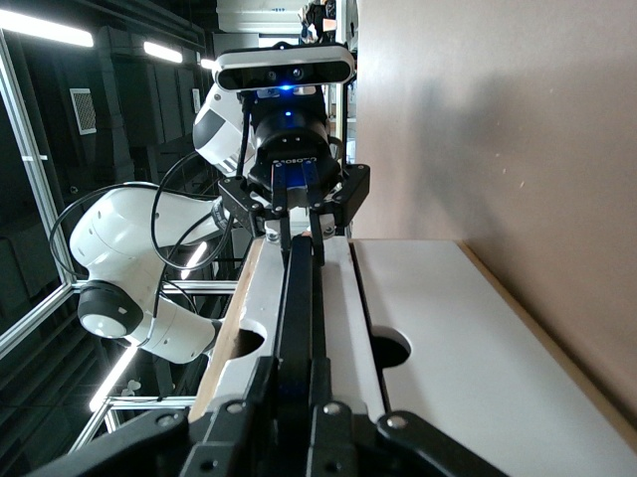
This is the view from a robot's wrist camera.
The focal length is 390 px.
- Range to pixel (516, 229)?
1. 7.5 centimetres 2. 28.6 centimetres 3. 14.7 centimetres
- 2.
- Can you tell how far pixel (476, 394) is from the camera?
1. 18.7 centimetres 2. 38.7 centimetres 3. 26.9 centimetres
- 1.
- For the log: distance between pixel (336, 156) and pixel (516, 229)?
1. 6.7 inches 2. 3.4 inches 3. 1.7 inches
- 1.
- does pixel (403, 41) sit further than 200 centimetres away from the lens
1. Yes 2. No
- 2.
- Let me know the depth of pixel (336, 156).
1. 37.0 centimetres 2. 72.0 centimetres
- 1.
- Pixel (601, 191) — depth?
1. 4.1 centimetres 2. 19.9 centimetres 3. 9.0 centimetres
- 2.
